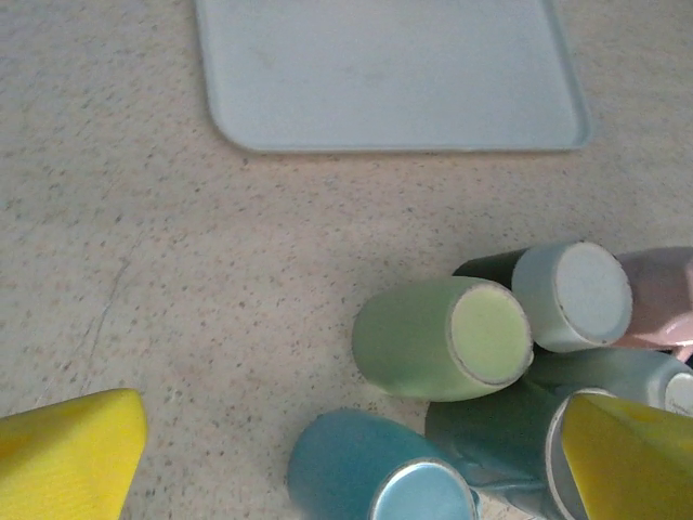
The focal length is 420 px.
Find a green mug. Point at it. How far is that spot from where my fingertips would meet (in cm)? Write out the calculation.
Where the fingertips would meet: at (352, 414), depth ≈ 9.3 cm
Green mug: at (448, 338), depth ≈ 21.9 cm
Forward = object depth − fingertip depth = 21.9 − 9.3 = 12.6 cm
Right of the fingertips ≈ 5.2 cm
Down from the fingertips ≈ 0.7 cm
Straight-line distance = √(forward² + right² + down²) = √(12.6² + 5.2² + 0.7²) = 13.6 cm
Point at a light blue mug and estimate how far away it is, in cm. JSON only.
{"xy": [360, 466], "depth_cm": 20.4}
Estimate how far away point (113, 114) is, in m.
0.28
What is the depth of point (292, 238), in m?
0.31
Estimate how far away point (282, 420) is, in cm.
27.8
